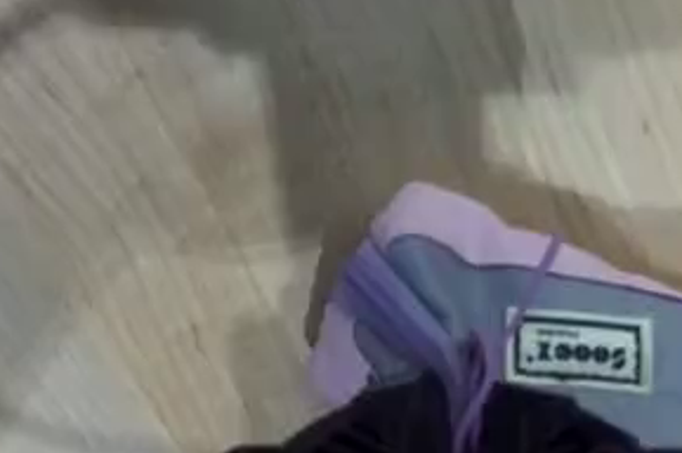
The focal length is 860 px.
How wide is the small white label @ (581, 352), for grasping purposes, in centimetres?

2 centimetres or so.

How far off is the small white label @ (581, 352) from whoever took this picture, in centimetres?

It's about 21 centimetres away.

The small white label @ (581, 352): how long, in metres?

0.04 metres, roughly.

